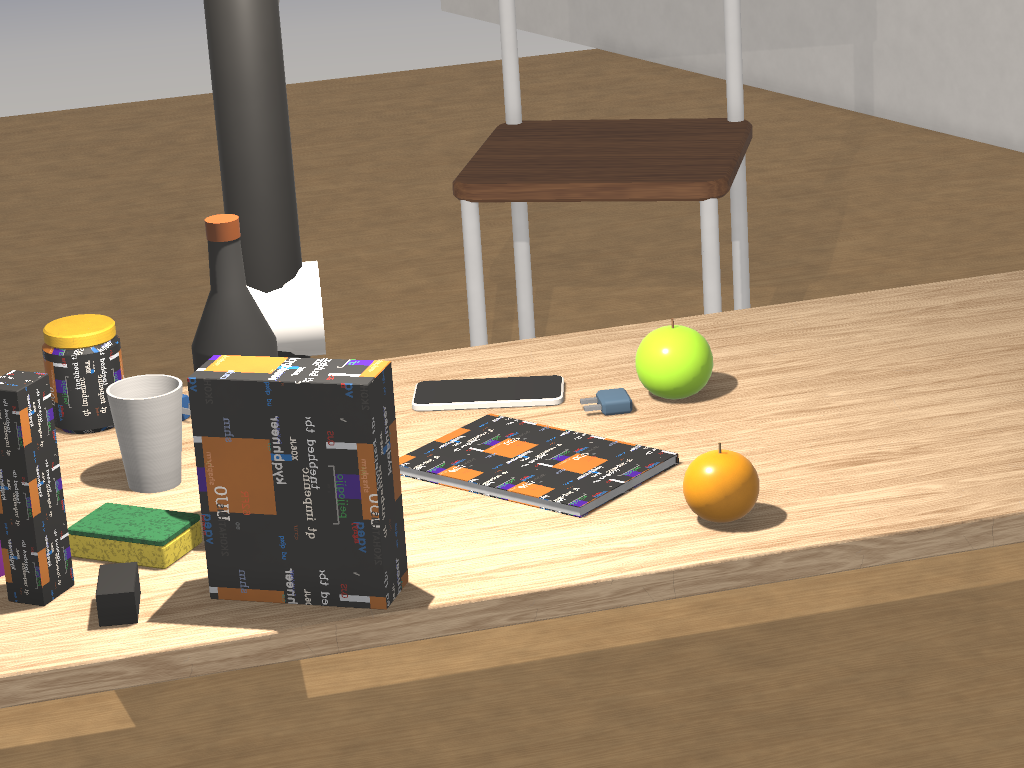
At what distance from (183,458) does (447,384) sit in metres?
0.302

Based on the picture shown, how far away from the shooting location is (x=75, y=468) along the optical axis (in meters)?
2.638

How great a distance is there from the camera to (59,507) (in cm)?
232.6

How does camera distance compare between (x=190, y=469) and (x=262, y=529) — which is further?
(x=190, y=469)

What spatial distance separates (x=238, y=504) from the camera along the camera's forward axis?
2272 millimetres

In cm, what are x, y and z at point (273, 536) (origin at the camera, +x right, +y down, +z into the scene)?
(-20.3, 13.0, 227.3)

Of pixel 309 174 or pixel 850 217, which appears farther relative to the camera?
pixel 309 174

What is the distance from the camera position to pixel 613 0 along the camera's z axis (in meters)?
7.118

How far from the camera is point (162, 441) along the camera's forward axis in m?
2.542

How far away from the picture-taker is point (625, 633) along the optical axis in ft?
12.033

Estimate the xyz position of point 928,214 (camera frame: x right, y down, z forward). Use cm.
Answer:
(86.2, -35.1, 552.1)

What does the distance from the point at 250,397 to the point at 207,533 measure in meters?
0.136

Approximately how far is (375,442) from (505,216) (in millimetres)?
3505

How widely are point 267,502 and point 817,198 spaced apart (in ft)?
11.694

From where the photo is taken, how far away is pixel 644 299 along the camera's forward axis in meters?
5.091

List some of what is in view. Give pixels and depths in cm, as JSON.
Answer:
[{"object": "phone", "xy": [488, 393], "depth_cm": 274.9}, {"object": "box", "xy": [31, 493], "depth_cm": 228.5}]

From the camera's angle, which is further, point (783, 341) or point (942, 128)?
point (942, 128)

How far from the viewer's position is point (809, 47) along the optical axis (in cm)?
647.9
